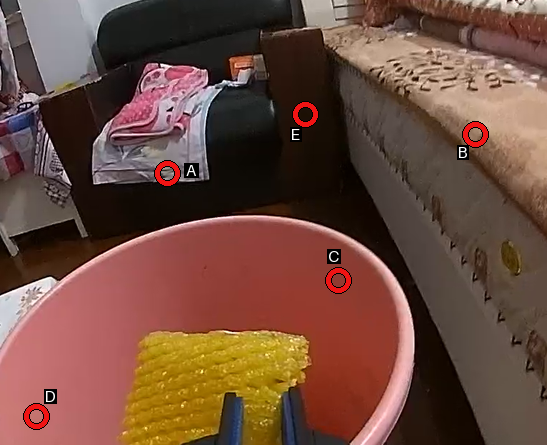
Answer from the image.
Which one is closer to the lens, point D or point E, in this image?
Should be point D.

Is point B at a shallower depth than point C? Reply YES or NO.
NO

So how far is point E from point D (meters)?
About 1.19 m, straight-line.

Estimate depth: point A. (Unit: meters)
1.30 m.

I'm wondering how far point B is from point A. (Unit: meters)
I'd say 1.00 m.

